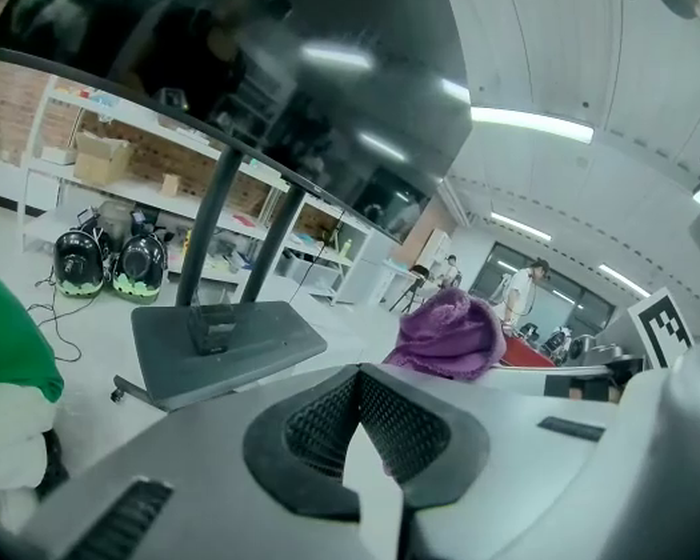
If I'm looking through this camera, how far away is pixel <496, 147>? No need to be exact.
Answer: approx. 2.00 m
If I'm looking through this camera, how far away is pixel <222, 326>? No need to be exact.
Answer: approx. 0.34 m
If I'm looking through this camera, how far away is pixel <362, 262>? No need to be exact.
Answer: approx. 2.45 m
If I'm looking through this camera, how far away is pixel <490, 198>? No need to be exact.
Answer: approx. 3.36 m
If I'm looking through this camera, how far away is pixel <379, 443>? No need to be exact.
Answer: approx. 0.09 m
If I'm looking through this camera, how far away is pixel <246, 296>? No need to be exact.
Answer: approx. 0.59 m
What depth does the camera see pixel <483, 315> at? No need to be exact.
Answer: approx. 0.11 m
